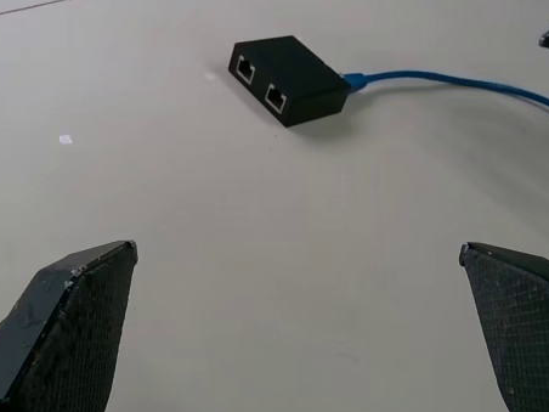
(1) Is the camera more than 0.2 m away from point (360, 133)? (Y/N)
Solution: Y
